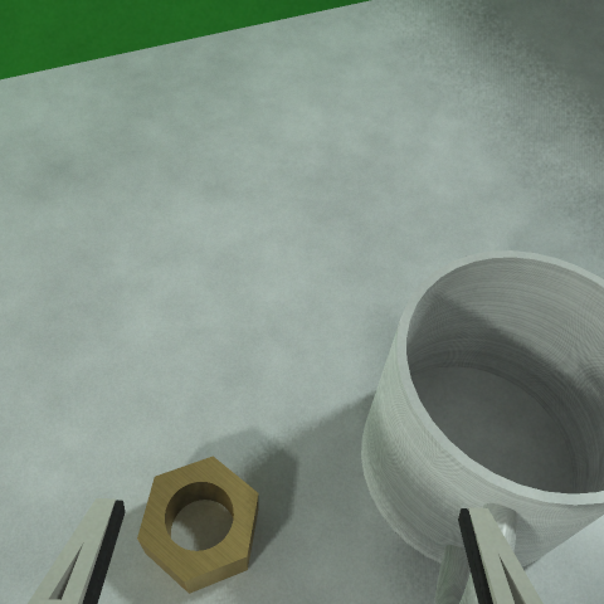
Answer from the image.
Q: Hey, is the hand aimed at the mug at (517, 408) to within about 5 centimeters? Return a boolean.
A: False
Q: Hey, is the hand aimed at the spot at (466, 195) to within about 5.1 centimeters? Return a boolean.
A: False
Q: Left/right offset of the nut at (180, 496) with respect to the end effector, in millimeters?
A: 43 to the left
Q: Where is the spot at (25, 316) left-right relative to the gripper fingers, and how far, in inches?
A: 4.9 to the left
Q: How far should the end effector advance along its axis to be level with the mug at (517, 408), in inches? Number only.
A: 4.4
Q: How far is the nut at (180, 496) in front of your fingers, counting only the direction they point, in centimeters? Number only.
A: 6.3
